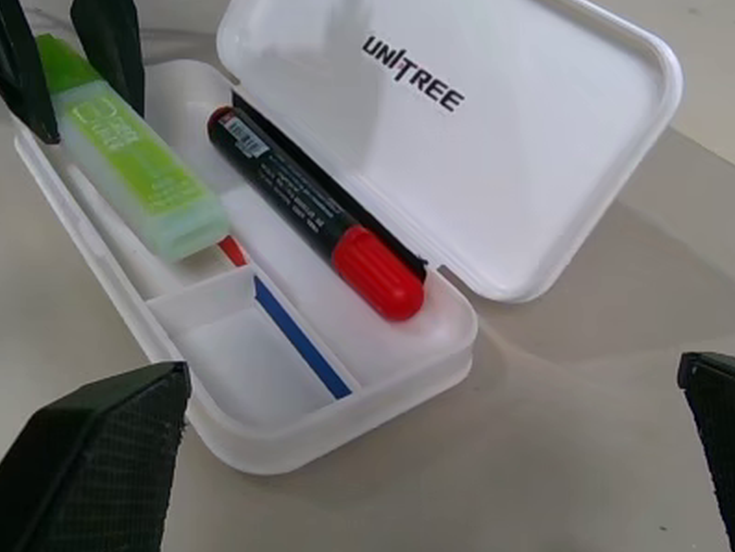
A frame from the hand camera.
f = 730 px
red marker visible = Yes.
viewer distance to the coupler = Not found.
the spot at 58,117 observed depth = 247 mm.
d(the spot at 532,486, the spot at 180,354) = 104 mm.
